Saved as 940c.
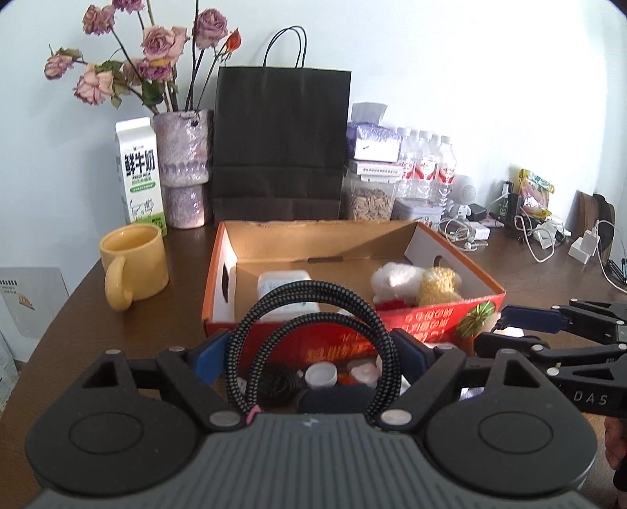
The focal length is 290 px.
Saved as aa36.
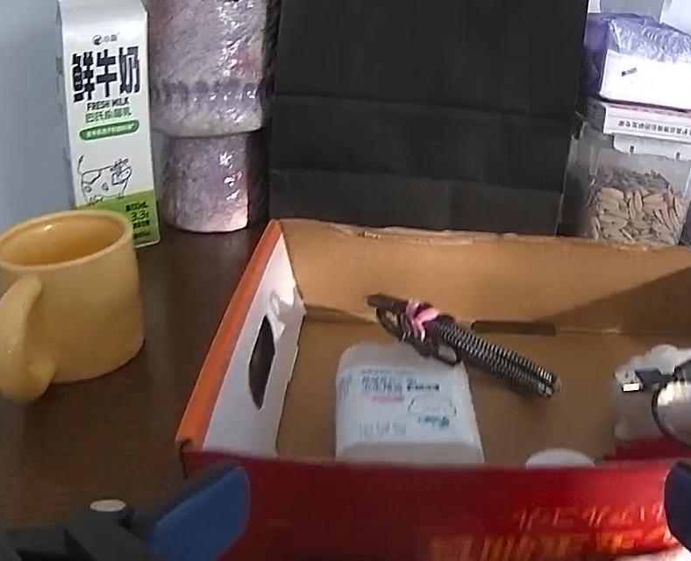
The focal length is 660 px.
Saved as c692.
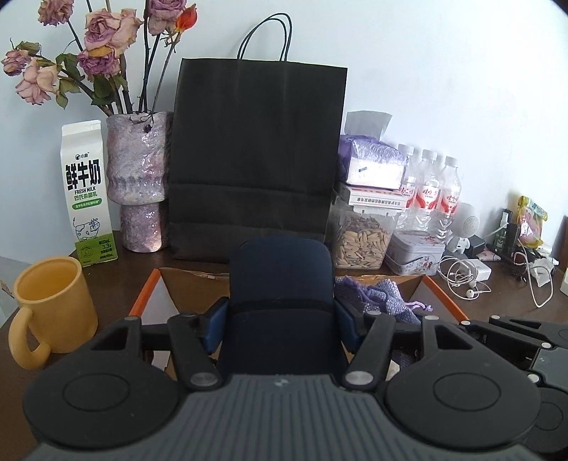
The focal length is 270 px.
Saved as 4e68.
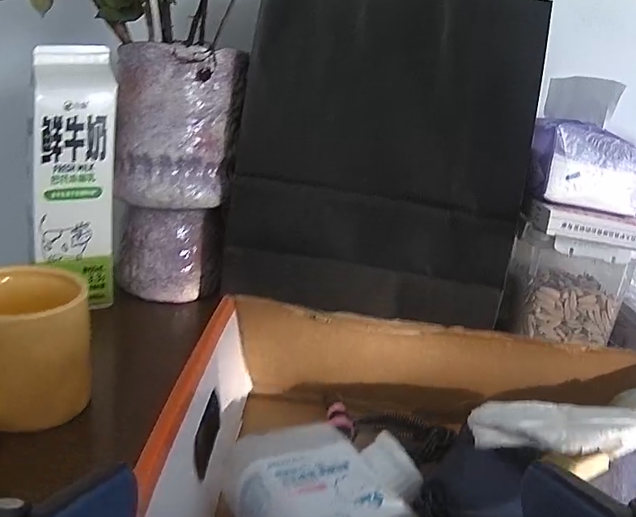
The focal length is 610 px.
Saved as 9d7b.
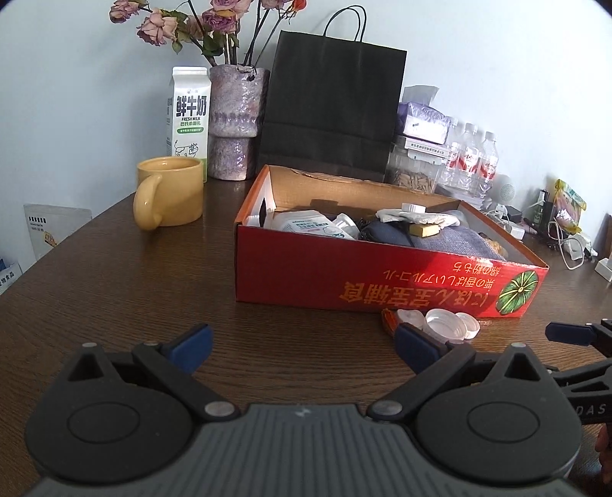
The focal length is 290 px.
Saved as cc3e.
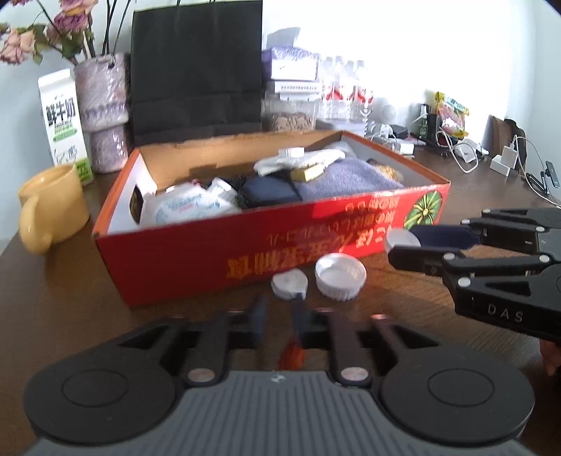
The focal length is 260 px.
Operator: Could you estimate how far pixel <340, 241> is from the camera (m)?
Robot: 0.213
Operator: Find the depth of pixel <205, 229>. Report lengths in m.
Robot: 0.161
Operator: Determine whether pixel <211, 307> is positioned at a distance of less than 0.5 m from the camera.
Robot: Yep
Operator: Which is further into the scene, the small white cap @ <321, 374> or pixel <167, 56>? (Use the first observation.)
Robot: pixel <167, 56>
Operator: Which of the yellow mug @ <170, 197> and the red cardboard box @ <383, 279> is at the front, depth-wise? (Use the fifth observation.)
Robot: red cardboard box
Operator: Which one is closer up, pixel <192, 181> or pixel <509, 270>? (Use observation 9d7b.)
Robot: pixel <509, 270>
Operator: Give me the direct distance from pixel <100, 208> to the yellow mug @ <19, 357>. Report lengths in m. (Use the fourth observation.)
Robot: 0.217
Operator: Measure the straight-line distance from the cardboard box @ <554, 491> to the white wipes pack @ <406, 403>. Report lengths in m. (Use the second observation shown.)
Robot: 0.089
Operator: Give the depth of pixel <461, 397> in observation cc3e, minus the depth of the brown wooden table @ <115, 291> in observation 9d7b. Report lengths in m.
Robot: -0.177
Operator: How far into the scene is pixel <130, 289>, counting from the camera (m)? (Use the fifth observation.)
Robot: 0.226
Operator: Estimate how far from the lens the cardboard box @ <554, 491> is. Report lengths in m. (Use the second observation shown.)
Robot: 0.210
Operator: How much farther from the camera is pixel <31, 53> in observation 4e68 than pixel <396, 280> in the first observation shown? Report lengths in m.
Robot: 0.265
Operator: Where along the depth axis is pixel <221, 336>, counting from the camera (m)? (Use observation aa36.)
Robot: 0.283
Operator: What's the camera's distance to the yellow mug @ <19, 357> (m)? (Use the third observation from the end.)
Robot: 0.308
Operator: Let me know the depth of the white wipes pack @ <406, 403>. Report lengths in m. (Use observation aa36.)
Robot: 0.285
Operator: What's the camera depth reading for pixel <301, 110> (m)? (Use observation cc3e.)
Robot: 0.493
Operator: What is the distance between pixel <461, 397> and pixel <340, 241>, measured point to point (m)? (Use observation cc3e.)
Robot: 0.175
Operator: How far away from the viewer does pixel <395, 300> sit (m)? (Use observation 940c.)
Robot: 0.354
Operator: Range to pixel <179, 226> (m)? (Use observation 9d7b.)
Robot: 0.349
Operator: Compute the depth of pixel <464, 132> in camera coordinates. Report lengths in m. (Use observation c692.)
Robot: 0.468
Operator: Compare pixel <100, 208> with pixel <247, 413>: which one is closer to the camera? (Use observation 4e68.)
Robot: pixel <247, 413>
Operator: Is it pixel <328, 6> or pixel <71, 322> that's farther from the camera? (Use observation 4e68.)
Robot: pixel <328, 6>
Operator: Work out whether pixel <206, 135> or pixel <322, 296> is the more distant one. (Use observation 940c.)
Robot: pixel <206, 135>
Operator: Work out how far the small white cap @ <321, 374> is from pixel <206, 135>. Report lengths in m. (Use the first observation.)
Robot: 0.471
